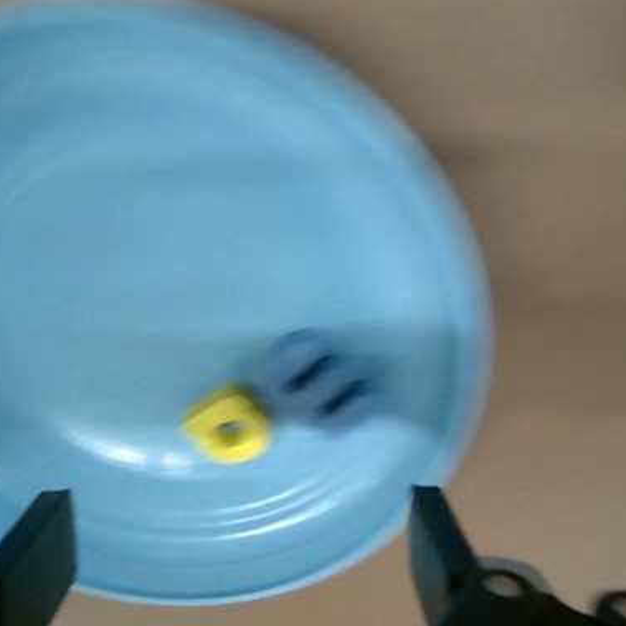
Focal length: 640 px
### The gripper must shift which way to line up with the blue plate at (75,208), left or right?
Easy: left.

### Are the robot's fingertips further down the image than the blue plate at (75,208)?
Yes.

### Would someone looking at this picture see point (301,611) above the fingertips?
No.

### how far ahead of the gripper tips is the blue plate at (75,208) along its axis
That'd be 1.2 in.

